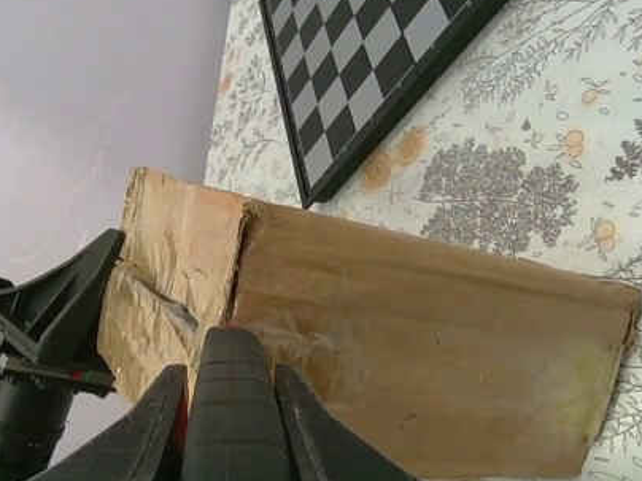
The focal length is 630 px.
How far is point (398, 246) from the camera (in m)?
0.24
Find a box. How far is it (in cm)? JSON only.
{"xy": [469, 361], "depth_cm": 27.4}
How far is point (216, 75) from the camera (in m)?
0.90
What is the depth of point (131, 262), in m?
0.34
